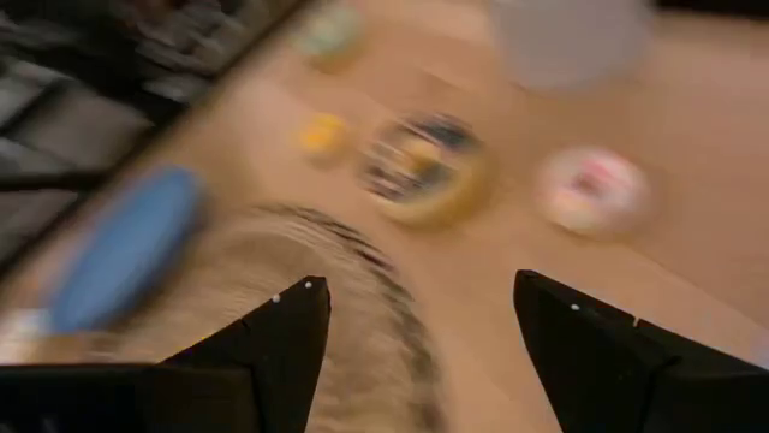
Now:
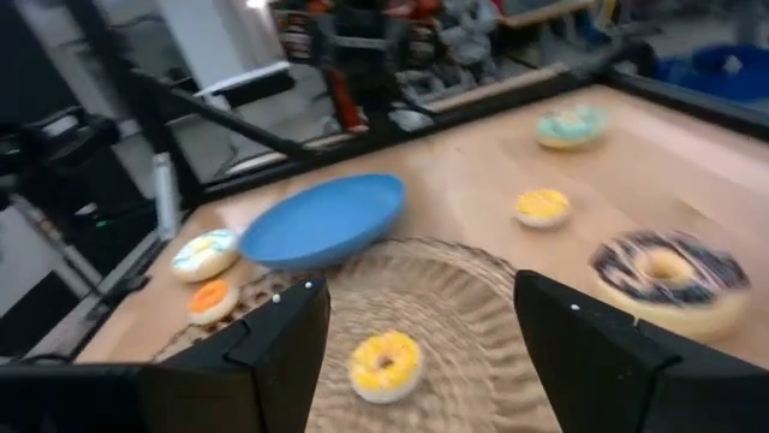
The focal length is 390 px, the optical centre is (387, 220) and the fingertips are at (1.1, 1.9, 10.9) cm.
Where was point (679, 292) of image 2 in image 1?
[429, 179]
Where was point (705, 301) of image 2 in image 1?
[449, 178]
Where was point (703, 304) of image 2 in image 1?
[448, 182]
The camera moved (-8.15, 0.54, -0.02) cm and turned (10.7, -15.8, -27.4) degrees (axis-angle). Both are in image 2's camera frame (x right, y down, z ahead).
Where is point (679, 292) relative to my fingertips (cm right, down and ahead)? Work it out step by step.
In image 1: (429, 179)
Lens distortion: small
Without the rotation = (429, 179) rotated by (-10.7, 15.8, 27.4) degrees = (538, 302)
Disparity in x = 538 - 679 = -141 px
Pixels from centre = 538 - 387 = 151 px
Depth = (focal length * move right - pixels from centre * move ahead) / disparity = (390 * (-8.15) - 151 * (-0.02)) / (-141) = (-3178.5 - (-3.02)) / (-141) = -3175.48 / (-141) = 22.5 cm
Right of the camera ≈ 17.1 cm
Down from the camera ≈ 4.2 cm
Offset = (right, down, depth) - fingertips = (17.1, 4.2, 22.5) - (1.1, 1.9, 10.9) = (16.0, 2.3, 11.6) cm
Between the fingers? no
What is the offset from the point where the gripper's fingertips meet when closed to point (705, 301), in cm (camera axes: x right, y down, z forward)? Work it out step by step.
In image 1: (449, 178)
Lens distortion: small
Without the rotation = (449, 178) rotated by (-10.7, 15.8, 27.4) degrees = (560, 312)
Disparity in x = 560 - 705 = -145 px
Pixels from centre = 560 - 387 = 173 px
Depth = (focal length * move right - pixels from centre * move ahead) / disparity = (390 * (-8.15) - 173 * (-0.02)) / (-145) = (-3178.5 - (-3.46)) / (-145) = -3175.04 / (-145) = 21.9 cm
Right of the camera ≈ 18.1 cm
Down from the camera ≈ 4.6 cm
Offset = (right, down, depth) - fingertips = (18.1, 4.6, 21.9) - (1.1, 1.9, 10.9) = (17.0, 2.7, 11.0) cm
Between the fingers? no
